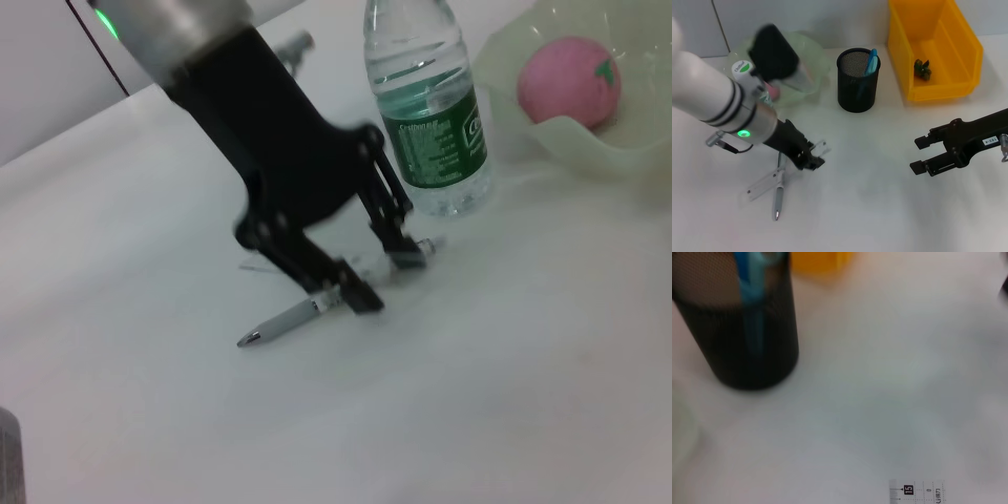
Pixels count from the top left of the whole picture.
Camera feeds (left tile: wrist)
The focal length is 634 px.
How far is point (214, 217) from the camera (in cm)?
52.9
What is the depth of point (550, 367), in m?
0.325
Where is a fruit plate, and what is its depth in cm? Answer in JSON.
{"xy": [589, 158], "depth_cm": 38.8}
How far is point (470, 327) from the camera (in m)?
0.360
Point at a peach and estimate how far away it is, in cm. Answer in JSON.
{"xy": [567, 82], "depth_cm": 41.5}
